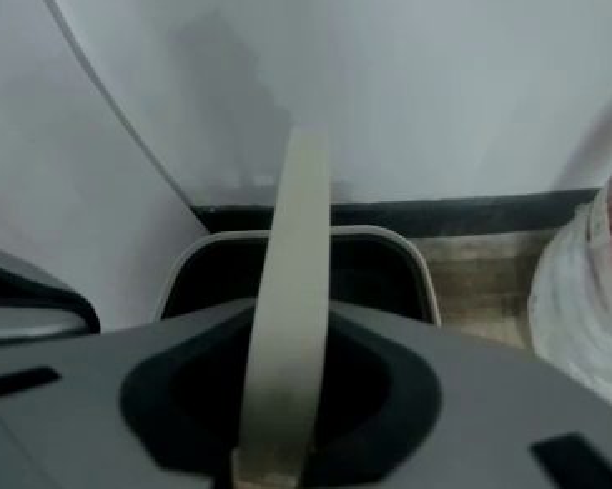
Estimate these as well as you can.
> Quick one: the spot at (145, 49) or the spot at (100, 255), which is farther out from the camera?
the spot at (100, 255)
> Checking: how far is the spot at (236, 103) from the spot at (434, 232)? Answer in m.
0.361m
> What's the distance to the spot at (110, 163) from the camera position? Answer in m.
0.258m
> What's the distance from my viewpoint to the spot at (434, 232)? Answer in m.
0.403m
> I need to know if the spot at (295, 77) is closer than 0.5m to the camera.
yes
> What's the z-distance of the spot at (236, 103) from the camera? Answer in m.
0.237m
